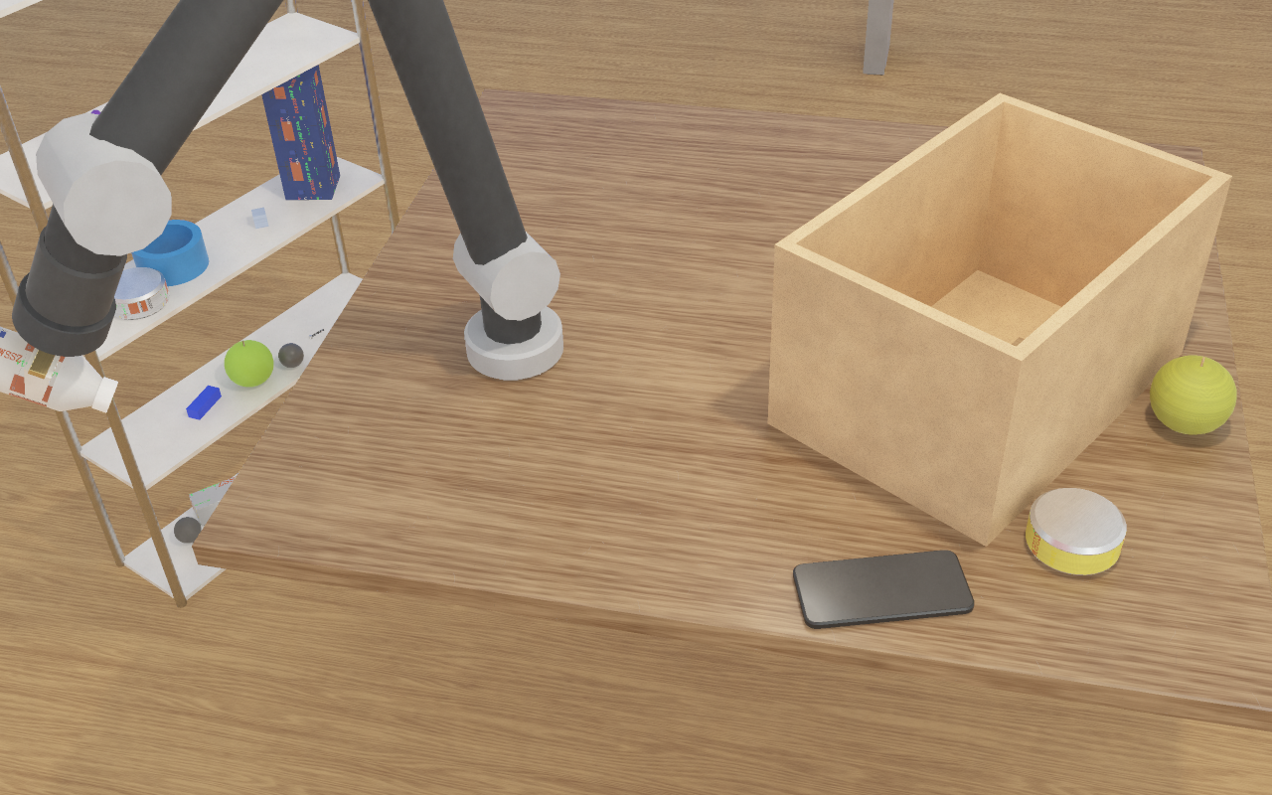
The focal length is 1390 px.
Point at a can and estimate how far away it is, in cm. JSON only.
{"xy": [1075, 531], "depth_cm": 124.4}
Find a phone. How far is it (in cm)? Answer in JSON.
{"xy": [881, 589], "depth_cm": 123.4}
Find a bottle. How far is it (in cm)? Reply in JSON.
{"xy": [64, 383], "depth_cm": 121.8}
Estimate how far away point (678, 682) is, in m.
2.025
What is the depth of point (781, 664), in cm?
204.4
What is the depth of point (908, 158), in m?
1.387
